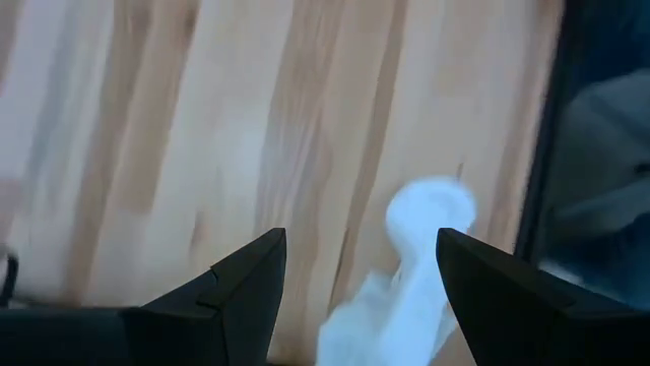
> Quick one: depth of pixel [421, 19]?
Its depth is about 29.9 cm.
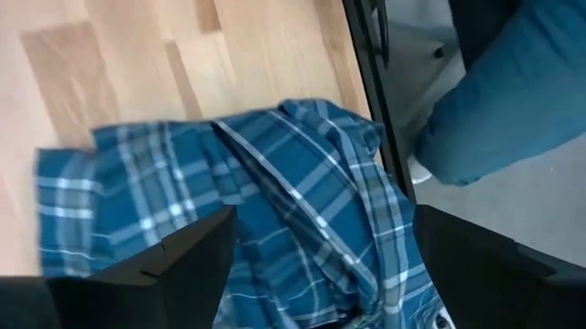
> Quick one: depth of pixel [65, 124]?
Its depth is about 20.7 cm.
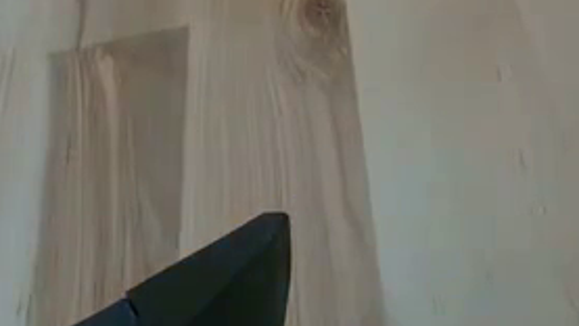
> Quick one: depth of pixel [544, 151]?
Its depth is about 14.6 cm.
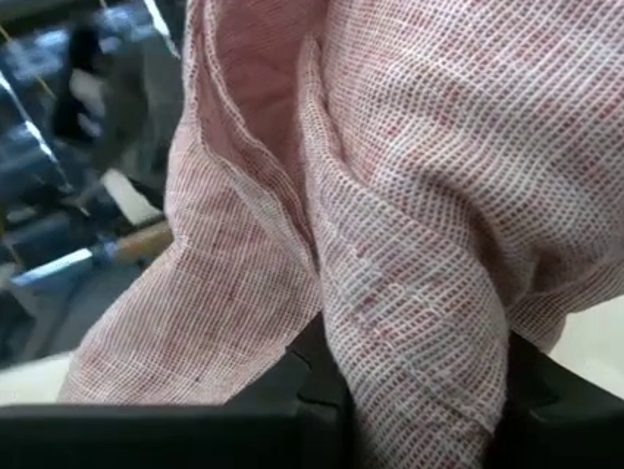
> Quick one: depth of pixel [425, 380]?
Its depth is about 6.3 cm.
